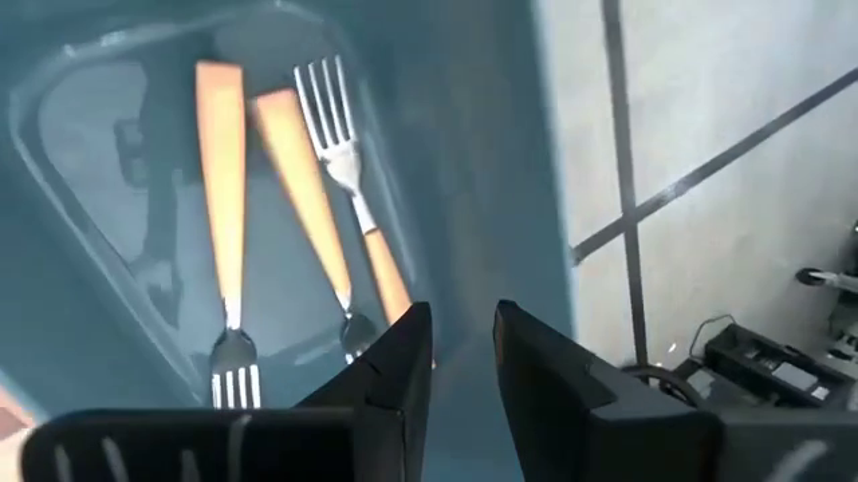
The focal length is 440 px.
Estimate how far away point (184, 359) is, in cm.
22.7
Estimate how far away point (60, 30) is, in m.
0.157
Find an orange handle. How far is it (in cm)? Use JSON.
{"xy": [278, 115], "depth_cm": 20.4}
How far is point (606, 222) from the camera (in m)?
1.645
